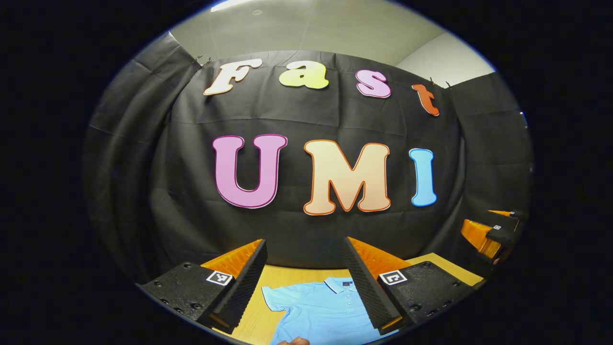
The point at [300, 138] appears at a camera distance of 54.8 cm.
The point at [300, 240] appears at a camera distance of 52.6 cm.
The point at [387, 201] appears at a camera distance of 52.1 cm.
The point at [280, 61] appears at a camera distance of 65.0 cm.
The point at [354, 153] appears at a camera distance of 54.1 cm.
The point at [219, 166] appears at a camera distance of 52.3 cm.
